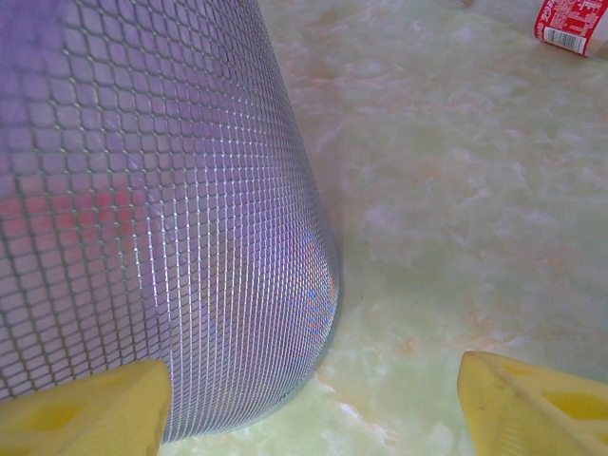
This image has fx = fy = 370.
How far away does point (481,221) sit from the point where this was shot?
Around 0.281 metres.
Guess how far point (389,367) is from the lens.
Around 0.253 metres.
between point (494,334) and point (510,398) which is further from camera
Point (494,334).
